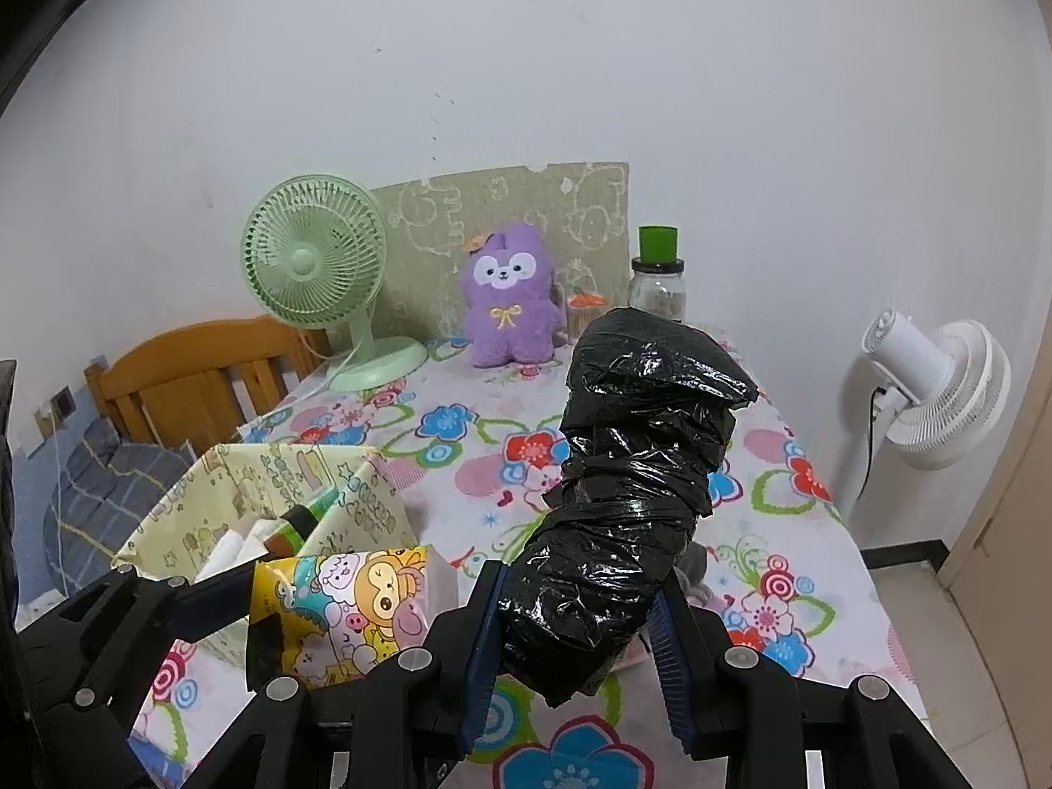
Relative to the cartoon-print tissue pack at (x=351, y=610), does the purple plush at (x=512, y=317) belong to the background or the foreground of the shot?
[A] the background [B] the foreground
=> A
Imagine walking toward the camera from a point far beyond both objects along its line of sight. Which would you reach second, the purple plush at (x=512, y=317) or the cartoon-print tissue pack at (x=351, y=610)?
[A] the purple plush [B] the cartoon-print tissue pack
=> B
